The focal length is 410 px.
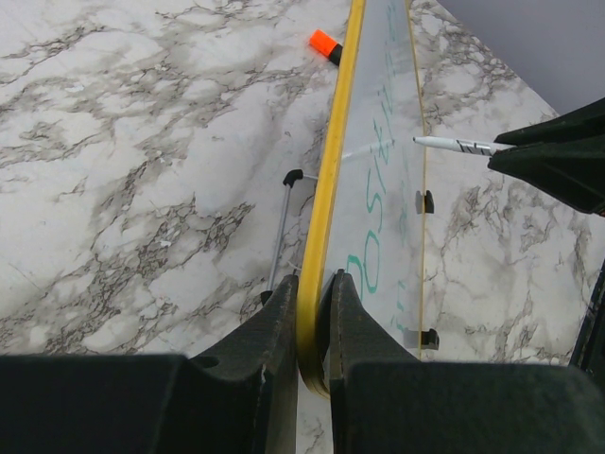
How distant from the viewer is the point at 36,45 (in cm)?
41.7

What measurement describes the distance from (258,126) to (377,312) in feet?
1.009

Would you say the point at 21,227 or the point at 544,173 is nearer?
the point at 544,173

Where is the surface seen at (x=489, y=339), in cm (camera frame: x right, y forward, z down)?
(20.3, 42.6, 12.2)

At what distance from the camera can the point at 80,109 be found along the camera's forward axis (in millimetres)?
400

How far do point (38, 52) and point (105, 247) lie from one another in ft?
0.706

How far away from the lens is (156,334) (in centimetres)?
33.3

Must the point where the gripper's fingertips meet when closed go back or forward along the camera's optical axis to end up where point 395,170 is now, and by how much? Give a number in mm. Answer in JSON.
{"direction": "forward", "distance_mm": 124}

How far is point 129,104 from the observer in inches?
16.47

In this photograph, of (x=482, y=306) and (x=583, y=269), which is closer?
(x=482, y=306)

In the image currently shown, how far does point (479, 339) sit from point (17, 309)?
0.417m

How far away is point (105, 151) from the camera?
0.389m

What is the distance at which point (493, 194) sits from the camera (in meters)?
0.530

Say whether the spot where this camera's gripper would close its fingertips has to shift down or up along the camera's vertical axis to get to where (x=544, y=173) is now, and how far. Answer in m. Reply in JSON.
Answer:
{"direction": "up", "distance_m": 0.058}

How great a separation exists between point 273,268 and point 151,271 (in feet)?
0.342

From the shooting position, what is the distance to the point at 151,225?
14.61 inches

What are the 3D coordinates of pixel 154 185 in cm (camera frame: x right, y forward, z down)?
(-13.5, 38.8, -3.8)

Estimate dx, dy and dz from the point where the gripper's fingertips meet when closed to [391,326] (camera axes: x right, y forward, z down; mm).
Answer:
(49, 94, 40)

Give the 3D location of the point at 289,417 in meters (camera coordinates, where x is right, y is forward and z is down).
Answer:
(-0.003, 0.104, 0.049)

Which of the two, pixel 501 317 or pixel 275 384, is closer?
pixel 275 384

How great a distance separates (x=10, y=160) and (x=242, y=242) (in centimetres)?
20.2

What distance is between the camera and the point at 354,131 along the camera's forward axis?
175 mm

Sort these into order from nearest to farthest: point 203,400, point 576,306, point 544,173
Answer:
point 203,400 → point 544,173 → point 576,306

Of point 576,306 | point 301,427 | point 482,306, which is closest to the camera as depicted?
point 301,427

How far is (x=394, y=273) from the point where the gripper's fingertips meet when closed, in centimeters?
12.2

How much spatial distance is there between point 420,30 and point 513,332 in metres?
0.485

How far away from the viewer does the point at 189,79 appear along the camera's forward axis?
1.493 ft
